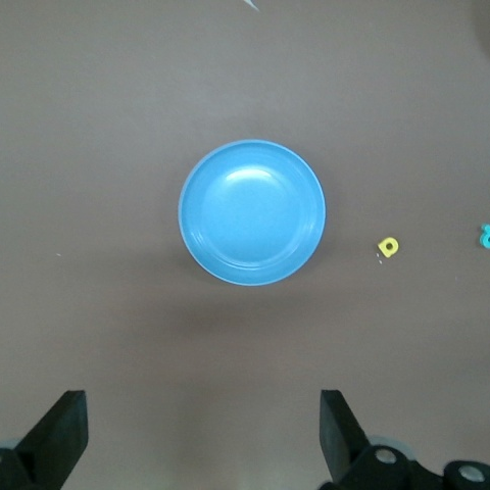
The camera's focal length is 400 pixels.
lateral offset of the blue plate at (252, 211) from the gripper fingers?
It's 41 mm right.

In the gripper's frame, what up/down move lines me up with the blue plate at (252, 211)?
Move the gripper 80 mm up.

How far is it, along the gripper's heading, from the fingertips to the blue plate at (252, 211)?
I'd say 395 mm.

